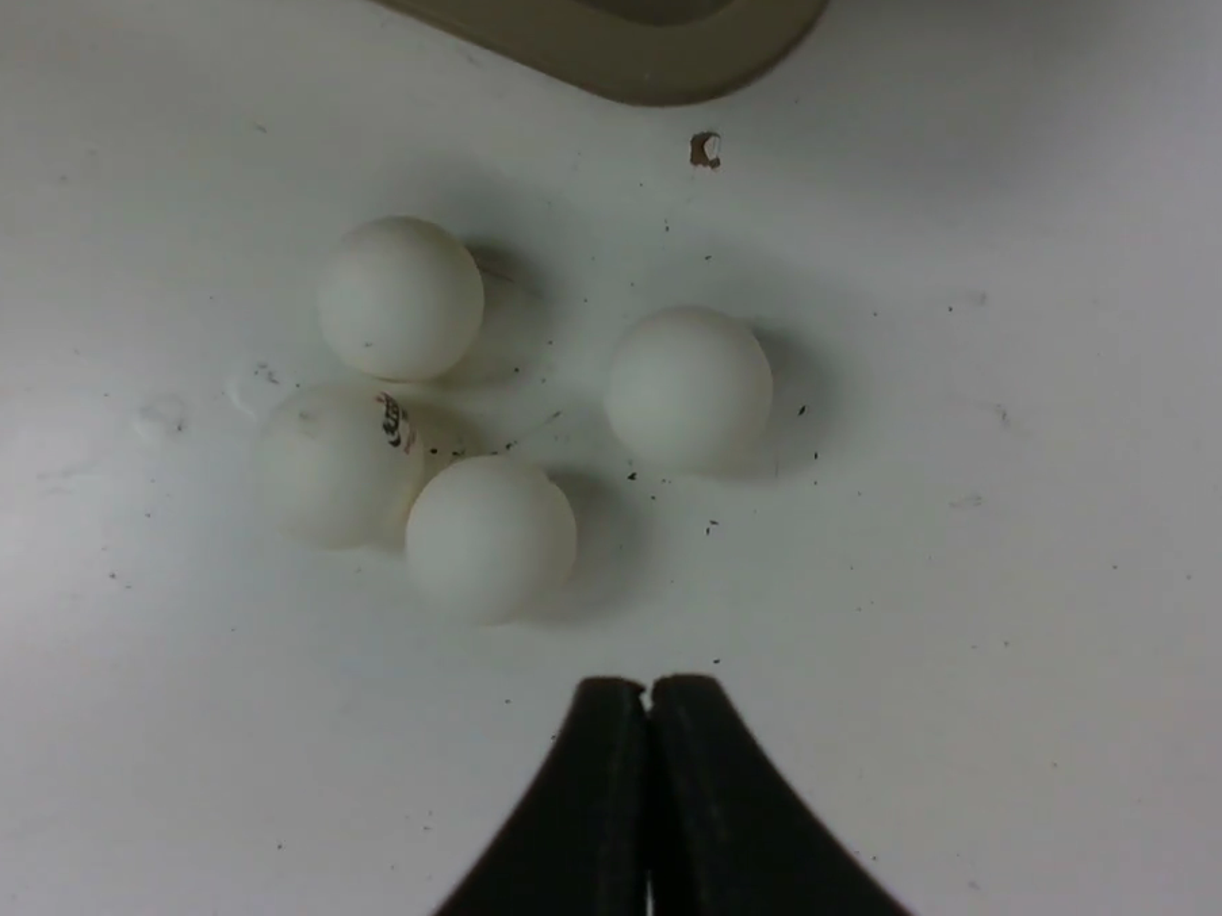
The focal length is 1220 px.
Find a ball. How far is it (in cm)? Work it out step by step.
Location: (399, 291)
Edges: (373, 376), (431, 223)
Apparent span = √((431 - 373)² + (376 - 223)²) = 164 px
Real span ≈ 3.9 cm
Distance from the camera = focal length × real span / apparent span = 1220 × 3.9 / 164 = 29.0 cm
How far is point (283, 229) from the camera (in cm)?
32.3
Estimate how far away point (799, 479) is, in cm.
30.9
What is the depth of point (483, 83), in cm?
32.5
